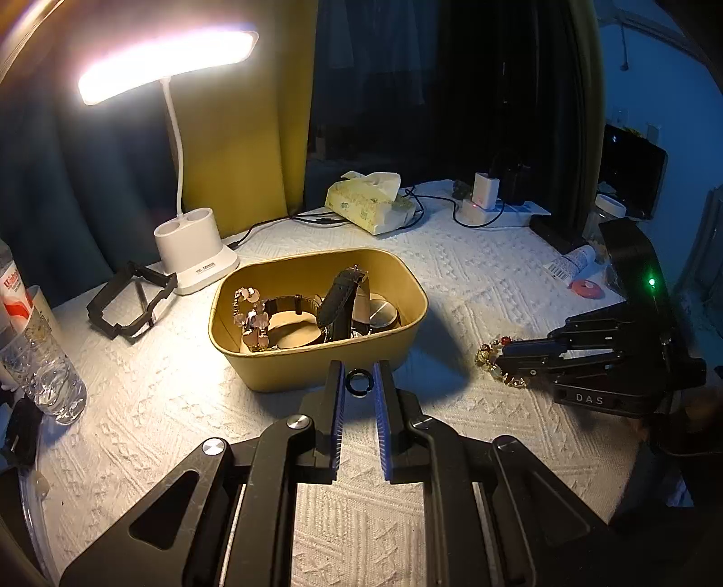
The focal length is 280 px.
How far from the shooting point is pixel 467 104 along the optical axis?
25.49 inches

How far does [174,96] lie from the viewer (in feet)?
0.79

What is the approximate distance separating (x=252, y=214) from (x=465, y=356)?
379mm

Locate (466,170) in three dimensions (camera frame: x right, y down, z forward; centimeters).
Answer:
(32.0, -36.9, 71.9)

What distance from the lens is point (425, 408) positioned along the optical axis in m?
0.19

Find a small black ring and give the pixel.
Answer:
[359, 382]

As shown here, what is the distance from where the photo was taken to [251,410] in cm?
18.7

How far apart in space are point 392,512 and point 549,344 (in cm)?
17.3

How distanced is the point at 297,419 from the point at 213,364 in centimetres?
17.9

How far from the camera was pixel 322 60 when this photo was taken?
0.38 meters

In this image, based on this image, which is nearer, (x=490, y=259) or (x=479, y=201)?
(x=490, y=259)

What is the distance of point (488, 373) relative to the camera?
21.1 cm

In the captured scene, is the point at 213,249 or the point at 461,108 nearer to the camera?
the point at 213,249

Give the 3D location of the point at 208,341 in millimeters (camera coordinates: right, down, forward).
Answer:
(-144, 45, 239)

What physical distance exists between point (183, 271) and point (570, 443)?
18.05 inches

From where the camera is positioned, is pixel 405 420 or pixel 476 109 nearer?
pixel 405 420

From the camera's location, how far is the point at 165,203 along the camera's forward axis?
336 mm

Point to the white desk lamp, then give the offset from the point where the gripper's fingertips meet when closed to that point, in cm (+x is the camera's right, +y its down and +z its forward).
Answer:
[195,253], offset (-21.5, -8.9, 19.1)

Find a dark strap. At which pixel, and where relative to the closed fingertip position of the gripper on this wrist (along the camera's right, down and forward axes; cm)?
(338,300), offset (-1.3, -3.1, 5.3)

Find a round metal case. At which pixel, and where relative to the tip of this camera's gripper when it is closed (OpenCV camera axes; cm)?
(384, 314), offset (2.4, -1.8, 12.1)

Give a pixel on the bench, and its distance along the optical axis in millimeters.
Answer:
(474, 293), 295 millimeters

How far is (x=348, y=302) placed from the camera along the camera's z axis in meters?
0.19
